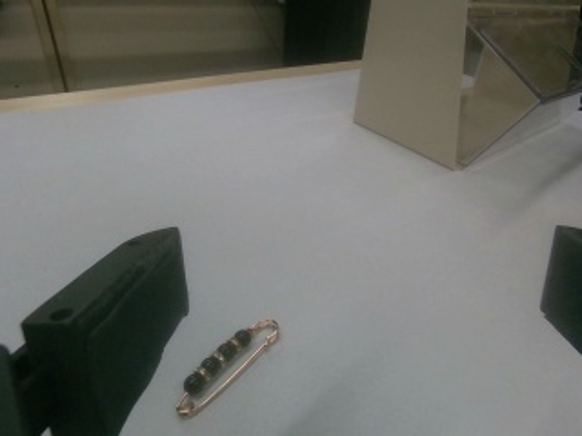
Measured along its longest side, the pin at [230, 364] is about 2.2 inches.
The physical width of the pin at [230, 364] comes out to 0.5 inches.
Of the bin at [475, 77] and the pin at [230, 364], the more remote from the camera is the bin.
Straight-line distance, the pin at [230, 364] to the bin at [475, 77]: 11.1 inches.
